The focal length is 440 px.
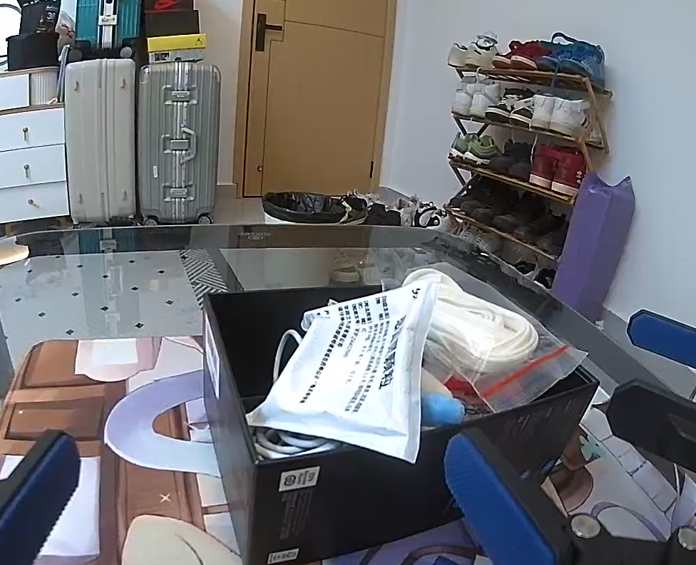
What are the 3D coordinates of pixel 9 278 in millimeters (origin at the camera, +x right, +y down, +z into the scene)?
(-334, -8, 342)

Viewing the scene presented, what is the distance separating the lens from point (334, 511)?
146 millimetres

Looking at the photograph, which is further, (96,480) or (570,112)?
(570,112)

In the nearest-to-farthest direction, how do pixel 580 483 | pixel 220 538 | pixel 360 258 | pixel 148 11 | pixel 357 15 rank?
1. pixel 220 538
2. pixel 580 483
3. pixel 360 258
4. pixel 148 11
5. pixel 357 15

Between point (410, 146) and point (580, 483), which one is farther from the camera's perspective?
point (410, 146)

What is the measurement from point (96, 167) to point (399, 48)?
1891 millimetres

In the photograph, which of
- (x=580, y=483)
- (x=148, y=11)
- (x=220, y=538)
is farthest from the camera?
(x=148, y=11)

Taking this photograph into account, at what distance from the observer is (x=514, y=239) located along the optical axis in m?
1.641

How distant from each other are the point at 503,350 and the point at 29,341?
315 millimetres

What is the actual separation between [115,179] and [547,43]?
1.816 meters

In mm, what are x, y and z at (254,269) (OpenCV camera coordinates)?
(-99, -14, 462)

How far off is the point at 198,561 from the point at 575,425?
19.7 centimetres

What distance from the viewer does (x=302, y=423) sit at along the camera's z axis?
0.148 meters

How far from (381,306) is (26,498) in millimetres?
146

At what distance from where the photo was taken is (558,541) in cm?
6.7

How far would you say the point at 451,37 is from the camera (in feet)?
6.723

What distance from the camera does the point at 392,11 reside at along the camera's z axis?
234.9 cm

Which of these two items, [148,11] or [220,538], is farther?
[148,11]

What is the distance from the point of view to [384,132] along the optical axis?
2690mm

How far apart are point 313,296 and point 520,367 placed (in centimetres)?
11.6

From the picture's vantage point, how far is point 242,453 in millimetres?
136

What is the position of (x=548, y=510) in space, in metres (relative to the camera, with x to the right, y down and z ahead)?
(0.045, 0.046, 0.077)

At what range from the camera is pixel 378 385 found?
0.151 meters
